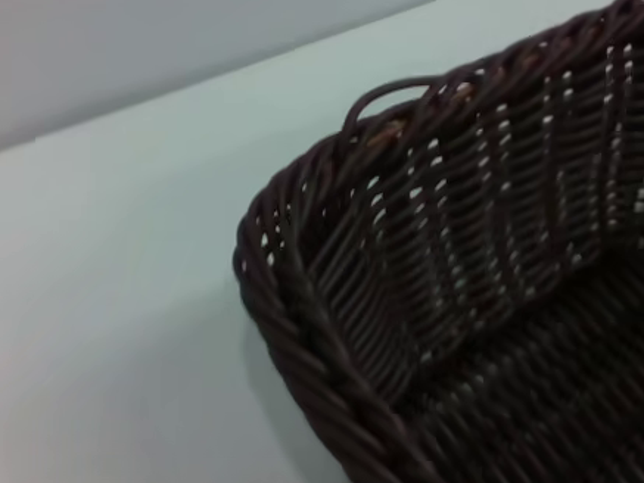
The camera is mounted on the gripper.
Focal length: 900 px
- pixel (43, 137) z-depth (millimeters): 447
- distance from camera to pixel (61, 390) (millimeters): 352
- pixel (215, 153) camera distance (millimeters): 433
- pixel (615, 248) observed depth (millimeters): 389
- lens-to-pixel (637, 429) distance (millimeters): 336
